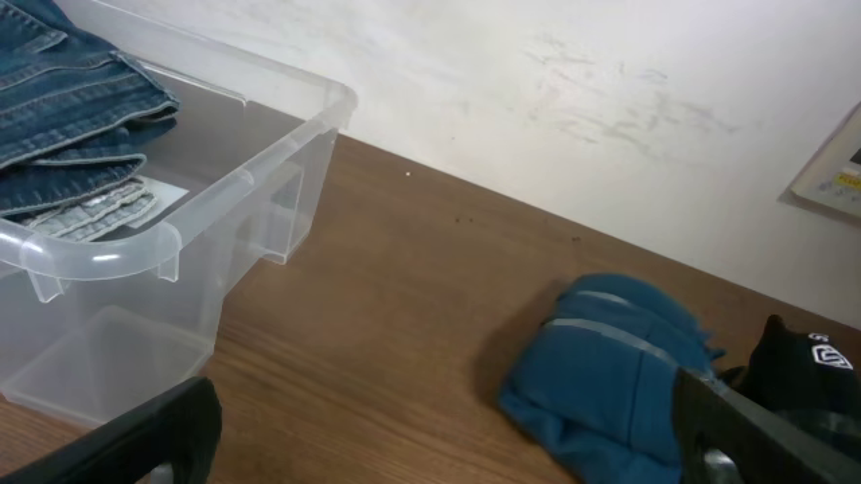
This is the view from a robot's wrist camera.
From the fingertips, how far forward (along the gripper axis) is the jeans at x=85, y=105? In the pointing direction, the distance still to close between the jaws and the jeans at x=85, y=105 is 25 cm.
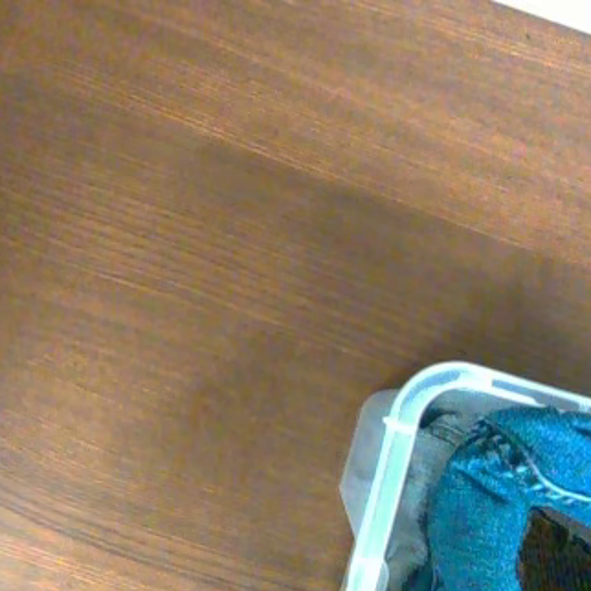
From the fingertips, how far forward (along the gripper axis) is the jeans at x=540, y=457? In the pointing direction, the distance still to close between the jaws and the jeans at x=540, y=457 is 12 cm.
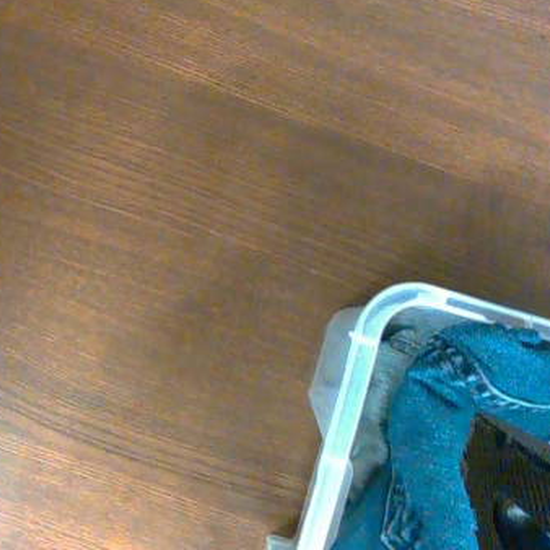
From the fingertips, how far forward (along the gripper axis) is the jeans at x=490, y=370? In the pointing direction, the distance still to close between the jaws and the jeans at x=490, y=370 is 12 cm.
